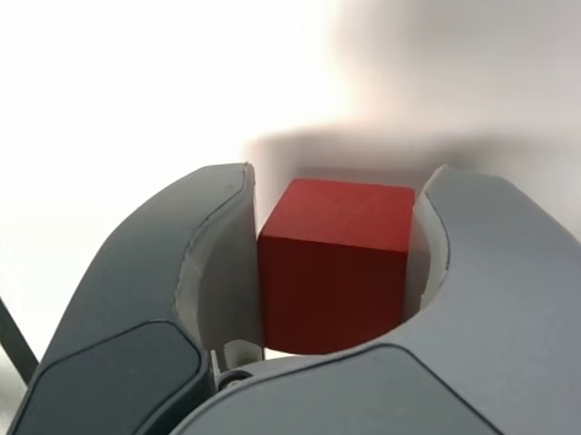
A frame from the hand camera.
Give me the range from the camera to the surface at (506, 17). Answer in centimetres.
14.8 cm, roughly.
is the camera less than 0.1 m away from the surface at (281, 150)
no
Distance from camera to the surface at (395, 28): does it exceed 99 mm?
yes
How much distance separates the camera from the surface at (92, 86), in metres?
Approximately 0.179 m.
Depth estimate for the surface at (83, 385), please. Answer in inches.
I'd estimate 2.6 in.
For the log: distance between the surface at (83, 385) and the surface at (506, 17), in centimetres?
Estimated: 15.1 cm.
